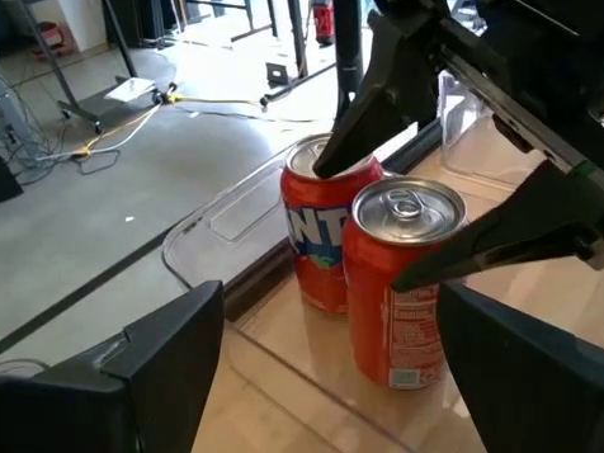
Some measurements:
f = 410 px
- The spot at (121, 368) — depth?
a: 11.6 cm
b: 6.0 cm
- b
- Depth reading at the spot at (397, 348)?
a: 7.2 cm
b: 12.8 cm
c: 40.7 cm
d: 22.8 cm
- d
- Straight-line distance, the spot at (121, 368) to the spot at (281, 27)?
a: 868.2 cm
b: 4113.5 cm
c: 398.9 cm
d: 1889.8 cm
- c
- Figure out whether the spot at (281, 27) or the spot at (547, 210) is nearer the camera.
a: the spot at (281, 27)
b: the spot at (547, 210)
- b
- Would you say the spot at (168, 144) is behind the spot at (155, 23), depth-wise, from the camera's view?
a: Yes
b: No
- b
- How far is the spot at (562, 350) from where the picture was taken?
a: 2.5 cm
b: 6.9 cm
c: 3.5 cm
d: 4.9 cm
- b
